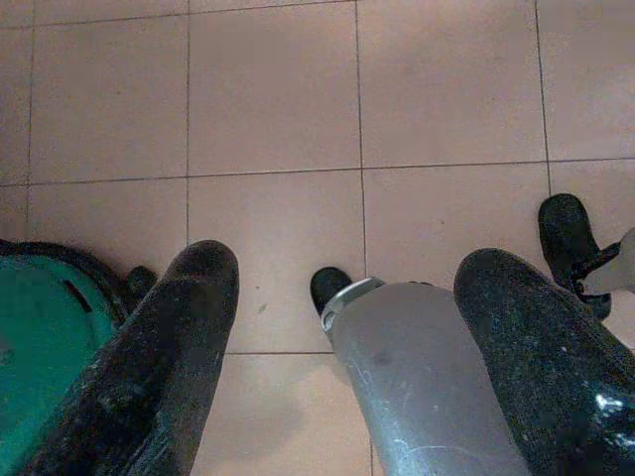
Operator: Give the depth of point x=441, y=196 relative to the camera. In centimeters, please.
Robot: 62.6
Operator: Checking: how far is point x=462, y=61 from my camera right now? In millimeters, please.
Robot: 623
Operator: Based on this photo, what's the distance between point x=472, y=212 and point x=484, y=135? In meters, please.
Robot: 0.122
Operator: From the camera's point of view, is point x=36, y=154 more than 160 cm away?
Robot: no
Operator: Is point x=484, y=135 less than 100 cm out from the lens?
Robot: yes
